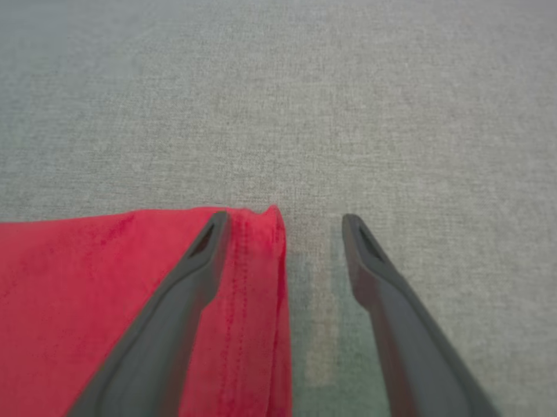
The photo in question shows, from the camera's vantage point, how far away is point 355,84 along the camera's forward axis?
0.147 meters

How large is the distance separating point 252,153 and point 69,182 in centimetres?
8.8

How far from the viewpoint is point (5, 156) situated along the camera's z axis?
145mm

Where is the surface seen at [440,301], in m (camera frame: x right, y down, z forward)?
(0.064, 0.037, 0.109)

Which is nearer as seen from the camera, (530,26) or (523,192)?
(523,192)

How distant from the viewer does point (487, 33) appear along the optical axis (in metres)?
0.159

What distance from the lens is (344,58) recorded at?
0.155 m

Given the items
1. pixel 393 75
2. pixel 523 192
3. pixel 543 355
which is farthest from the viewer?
pixel 393 75

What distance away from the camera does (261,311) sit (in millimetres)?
118

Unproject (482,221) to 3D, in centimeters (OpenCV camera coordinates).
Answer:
(8.8, 0.6, 11.8)

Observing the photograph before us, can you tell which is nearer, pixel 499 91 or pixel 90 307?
pixel 90 307

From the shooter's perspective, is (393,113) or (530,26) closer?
(393,113)

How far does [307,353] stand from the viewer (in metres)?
0.107

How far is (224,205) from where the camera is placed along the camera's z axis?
0.415 ft

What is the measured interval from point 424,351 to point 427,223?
0.074m

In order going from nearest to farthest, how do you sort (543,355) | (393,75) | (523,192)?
(543,355)
(523,192)
(393,75)

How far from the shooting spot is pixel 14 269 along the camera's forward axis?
0.126 metres

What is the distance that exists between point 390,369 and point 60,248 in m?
0.140

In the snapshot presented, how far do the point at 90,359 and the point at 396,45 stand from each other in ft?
0.705

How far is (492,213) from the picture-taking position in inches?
4.70

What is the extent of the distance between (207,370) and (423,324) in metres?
0.088

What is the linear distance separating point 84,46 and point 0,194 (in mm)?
102

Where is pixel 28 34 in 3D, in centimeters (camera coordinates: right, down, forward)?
(-16.7, -11.7, 18.5)
